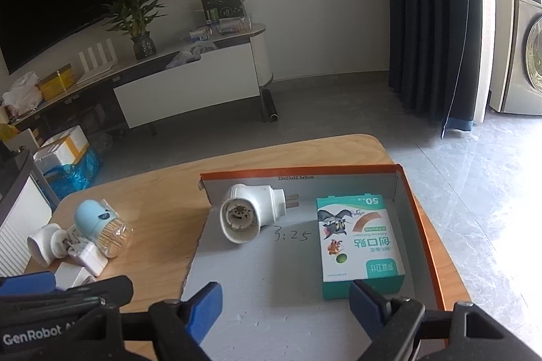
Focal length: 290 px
* **width (the small white adapter seen at <248, 208>):** 0.068 m
* **the cardboard box seen at <357, 239> to the small white adapter seen at <248, 208> straight line:** 0.106 m
* **camera range to the cardboard box seen at <357, 239>:** 0.248 m
* **the small white adapter seen at <248, 208> depth estimate:** 0.279 m
